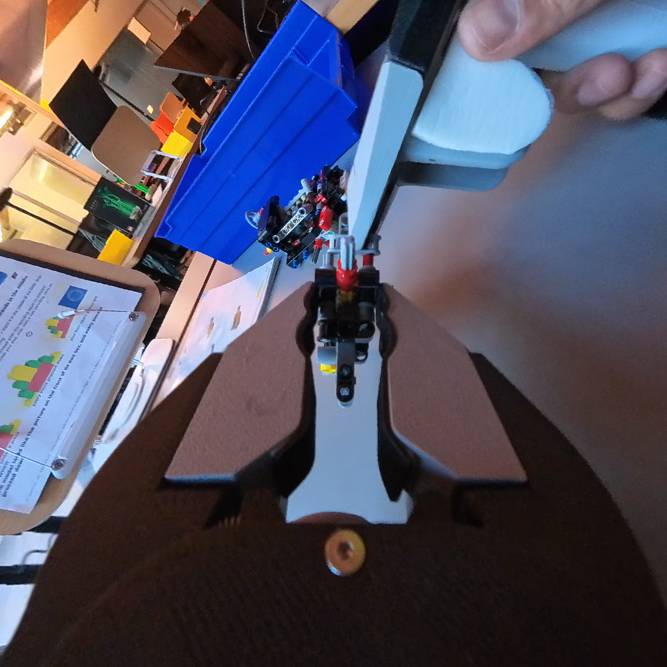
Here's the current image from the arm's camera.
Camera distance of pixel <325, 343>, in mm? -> 142 mm
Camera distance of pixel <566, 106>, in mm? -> 127 mm
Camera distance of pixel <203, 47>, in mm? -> 750 mm
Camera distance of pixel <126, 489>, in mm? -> 65 mm
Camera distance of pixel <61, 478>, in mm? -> 413 mm
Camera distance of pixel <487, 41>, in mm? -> 100 mm
